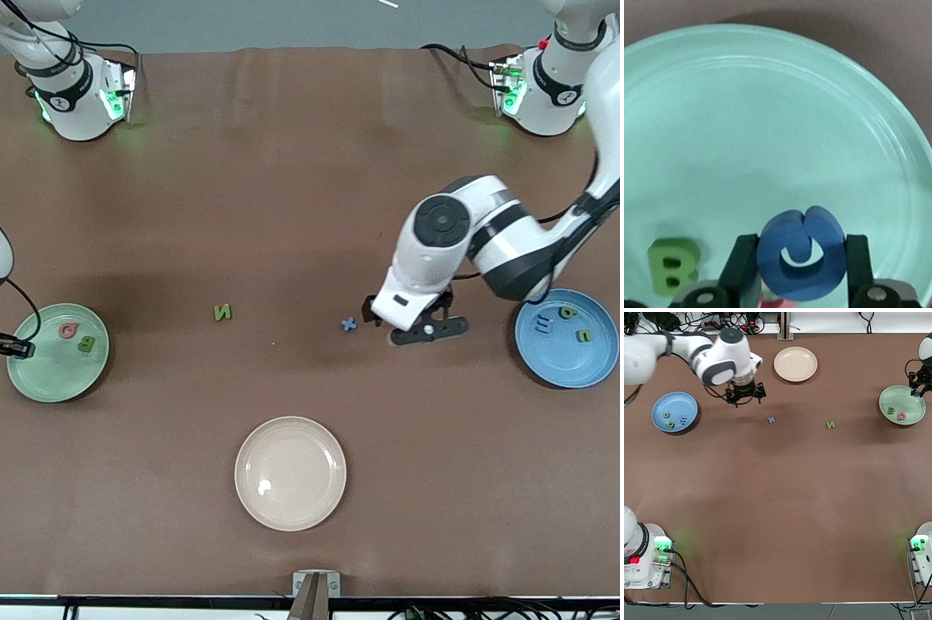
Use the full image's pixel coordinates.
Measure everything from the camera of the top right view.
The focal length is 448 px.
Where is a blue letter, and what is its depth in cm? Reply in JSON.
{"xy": [800, 254], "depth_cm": 15.0}
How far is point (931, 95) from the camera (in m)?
0.218
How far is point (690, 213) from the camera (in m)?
0.232
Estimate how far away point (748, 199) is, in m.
0.229
